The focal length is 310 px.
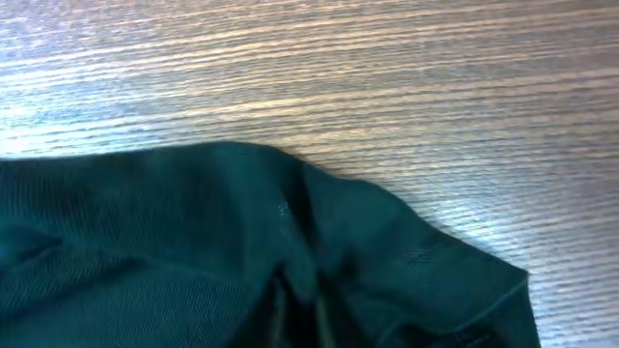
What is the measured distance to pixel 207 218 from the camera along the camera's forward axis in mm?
104

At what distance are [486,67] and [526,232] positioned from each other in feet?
0.193

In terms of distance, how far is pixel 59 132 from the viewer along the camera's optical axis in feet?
0.346

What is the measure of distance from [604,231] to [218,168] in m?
0.132

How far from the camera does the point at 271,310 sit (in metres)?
0.068

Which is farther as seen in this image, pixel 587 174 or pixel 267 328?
pixel 587 174

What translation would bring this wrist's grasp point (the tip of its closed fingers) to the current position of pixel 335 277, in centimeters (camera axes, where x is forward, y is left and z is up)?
(0.9, -1.0, 0.0)

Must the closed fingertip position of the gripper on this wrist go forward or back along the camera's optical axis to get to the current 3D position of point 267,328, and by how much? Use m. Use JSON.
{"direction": "back", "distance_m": 0.033}

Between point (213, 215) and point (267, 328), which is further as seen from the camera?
point (213, 215)

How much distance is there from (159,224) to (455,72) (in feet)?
0.374

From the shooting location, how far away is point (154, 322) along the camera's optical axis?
0.102 metres

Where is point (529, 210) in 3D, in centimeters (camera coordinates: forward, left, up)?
(10.6, -7.6, -1.3)

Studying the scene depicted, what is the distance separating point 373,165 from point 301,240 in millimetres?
35

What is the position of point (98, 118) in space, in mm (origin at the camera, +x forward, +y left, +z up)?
(106, 71, 19)

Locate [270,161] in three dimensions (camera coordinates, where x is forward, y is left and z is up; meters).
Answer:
(0.104, 0.012, 0.004)

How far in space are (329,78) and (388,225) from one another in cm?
5.4

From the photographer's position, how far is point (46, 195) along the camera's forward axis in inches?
3.99

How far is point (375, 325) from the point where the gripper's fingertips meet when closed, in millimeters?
29

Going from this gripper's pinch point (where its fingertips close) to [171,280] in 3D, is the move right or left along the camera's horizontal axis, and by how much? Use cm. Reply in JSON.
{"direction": "left", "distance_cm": 4.5}

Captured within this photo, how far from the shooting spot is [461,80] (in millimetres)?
110

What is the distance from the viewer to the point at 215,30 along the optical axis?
0.110 m

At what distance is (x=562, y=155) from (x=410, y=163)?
0.176 feet

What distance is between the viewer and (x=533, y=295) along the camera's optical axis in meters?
0.103

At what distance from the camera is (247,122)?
0.107m
